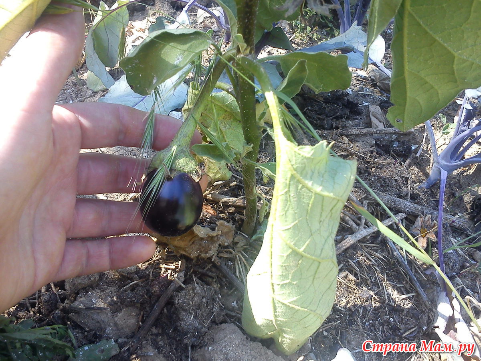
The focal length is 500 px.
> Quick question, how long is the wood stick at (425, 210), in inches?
approx. 3.1in
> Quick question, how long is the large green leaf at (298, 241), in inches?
approx. 4.7in
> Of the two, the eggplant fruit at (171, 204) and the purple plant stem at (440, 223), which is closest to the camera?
the eggplant fruit
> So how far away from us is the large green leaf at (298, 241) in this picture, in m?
approx. 0.225m
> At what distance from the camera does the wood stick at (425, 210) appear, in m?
approx. 0.387m
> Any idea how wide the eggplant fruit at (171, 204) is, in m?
approx. 0.036m
